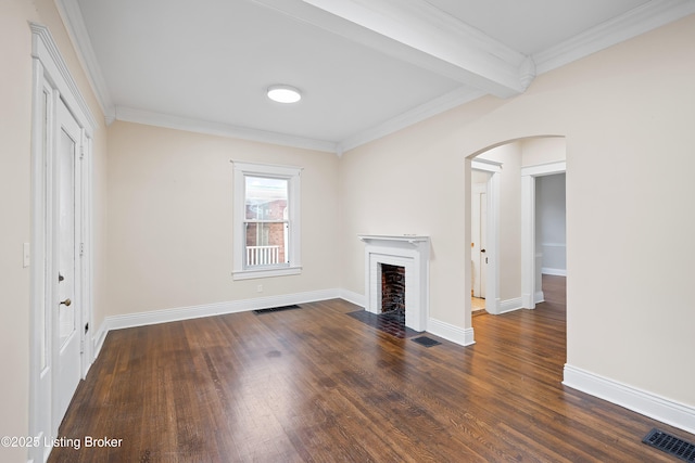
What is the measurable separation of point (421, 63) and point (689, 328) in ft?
8.85

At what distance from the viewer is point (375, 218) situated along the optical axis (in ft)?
17.2

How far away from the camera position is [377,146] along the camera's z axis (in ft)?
16.9

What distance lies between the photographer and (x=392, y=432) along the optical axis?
2.16 metres

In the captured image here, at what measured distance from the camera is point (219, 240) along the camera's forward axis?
5.01 m

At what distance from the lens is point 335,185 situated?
6168mm

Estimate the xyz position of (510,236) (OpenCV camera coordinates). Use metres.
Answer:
(2.65, 0.09, 5.17)

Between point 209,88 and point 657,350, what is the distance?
476 centimetres

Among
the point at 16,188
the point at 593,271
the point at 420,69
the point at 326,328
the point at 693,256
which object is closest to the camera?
the point at 16,188

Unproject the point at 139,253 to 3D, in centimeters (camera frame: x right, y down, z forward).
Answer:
(-289, 30, 442)

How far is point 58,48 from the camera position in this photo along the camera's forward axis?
2078mm

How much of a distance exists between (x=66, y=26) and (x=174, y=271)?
316cm

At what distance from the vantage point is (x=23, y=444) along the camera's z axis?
1.57 metres

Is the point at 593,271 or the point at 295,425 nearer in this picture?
the point at 295,425

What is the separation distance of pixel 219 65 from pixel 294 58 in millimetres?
768

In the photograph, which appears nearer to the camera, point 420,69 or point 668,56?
point 668,56

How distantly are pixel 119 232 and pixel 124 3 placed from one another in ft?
9.84

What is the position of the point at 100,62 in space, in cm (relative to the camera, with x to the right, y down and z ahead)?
(-239, -164, 308)

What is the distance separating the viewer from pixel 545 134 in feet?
9.68

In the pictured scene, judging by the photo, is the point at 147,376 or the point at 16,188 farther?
the point at 147,376

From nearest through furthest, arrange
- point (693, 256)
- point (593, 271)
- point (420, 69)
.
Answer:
point (693, 256)
point (593, 271)
point (420, 69)

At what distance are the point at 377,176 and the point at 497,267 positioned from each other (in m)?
2.36

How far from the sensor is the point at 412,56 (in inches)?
98.7
